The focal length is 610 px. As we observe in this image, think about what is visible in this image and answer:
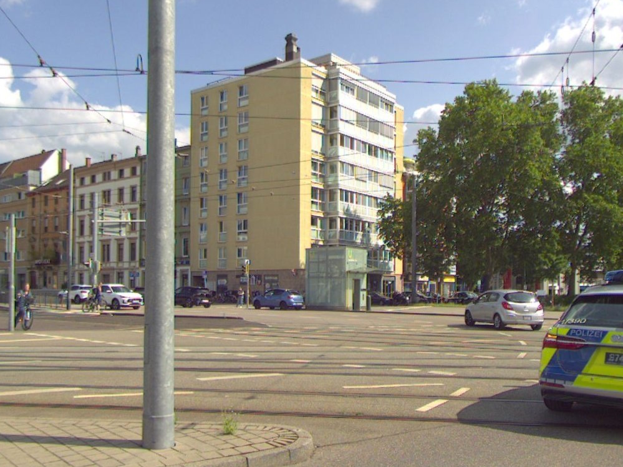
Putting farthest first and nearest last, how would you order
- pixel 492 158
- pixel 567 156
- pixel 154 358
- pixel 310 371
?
pixel 567 156, pixel 492 158, pixel 310 371, pixel 154 358

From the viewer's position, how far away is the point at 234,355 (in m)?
11.9

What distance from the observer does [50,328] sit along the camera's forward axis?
59.2ft

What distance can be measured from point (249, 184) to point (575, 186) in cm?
3110

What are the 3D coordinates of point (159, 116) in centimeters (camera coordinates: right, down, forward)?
(-122, -90, 494)

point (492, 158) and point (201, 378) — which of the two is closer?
point (201, 378)

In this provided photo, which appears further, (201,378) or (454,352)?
(454,352)

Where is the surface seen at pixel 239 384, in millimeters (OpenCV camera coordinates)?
(-1013, 2050, 8530)

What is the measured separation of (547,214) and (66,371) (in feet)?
178

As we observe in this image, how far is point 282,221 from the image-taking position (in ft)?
197

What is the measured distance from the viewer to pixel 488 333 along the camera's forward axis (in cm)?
1848

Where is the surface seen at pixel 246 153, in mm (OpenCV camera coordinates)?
(-6713, -7908, 63624)

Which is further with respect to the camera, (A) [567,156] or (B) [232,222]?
(B) [232,222]

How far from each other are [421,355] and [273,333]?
20.6 feet

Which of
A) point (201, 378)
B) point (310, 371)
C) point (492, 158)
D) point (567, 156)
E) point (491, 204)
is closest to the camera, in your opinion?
point (201, 378)

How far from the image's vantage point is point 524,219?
54.5m

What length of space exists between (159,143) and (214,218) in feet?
202

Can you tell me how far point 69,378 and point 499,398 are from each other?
587 cm

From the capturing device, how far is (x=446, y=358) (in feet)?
38.4

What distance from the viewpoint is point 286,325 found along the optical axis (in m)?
20.9

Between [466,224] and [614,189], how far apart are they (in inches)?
490

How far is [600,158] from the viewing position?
2107 inches

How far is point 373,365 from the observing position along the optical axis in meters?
10.6
